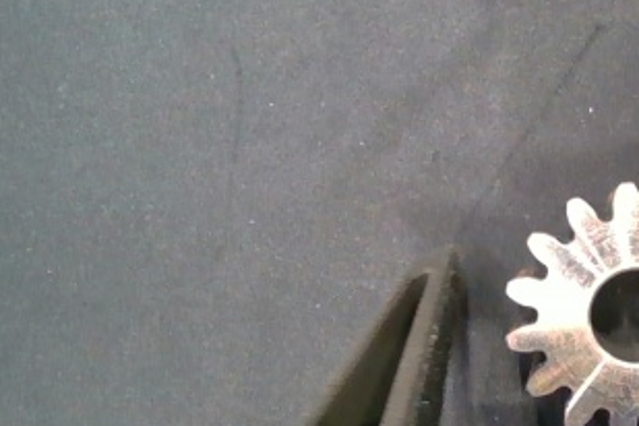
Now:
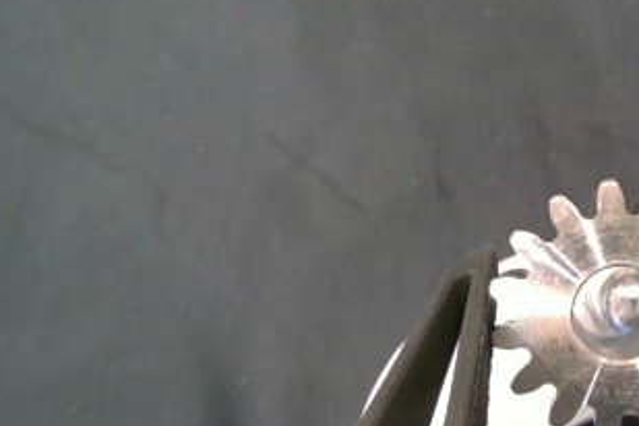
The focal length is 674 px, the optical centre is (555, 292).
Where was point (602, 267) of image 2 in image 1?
moved
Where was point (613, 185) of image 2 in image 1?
moved
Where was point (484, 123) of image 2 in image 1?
out of view
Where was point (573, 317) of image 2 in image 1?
moved
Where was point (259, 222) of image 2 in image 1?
out of view
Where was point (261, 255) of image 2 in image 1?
out of view
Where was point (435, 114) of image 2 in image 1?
out of view
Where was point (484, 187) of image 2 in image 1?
out of view
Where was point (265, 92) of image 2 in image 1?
out of view
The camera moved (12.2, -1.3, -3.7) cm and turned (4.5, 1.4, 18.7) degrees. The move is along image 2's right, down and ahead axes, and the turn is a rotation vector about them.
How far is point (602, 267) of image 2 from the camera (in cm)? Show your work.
Same point in image 1: it moved, so can't triangulate
Estimated depth ≈ 11.1 cm
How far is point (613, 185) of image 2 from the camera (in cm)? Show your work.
Same point in image 1: it moved, so can't triangulate
Estimated depth ≈ 11.1 cm
